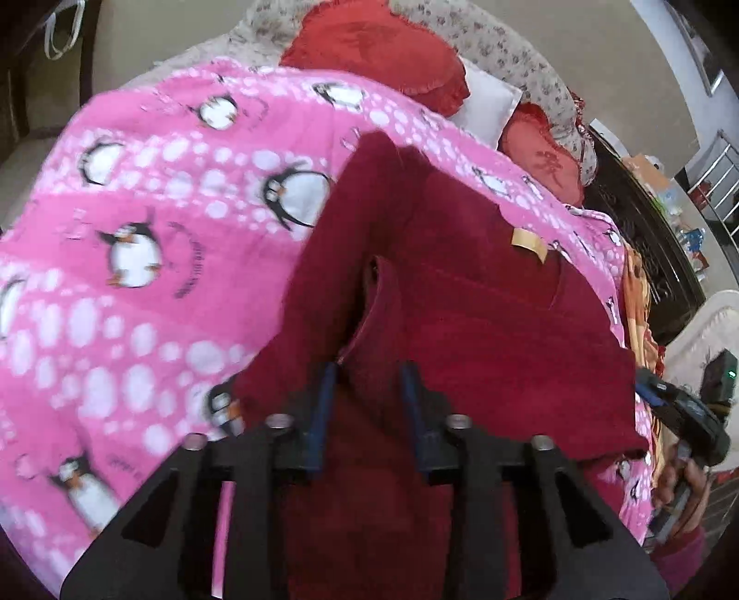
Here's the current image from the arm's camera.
**Depth reading at the point at (334, 472)?**
about 4.6in

**Locate a dark red garment with one point. Not visible? Then just say 'skip'.**
(462, 296)

**Point to a pink penguin blanket. Not visible? Then just say 'skip'.**
(139, 240)

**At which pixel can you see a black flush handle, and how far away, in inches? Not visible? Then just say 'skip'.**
skip

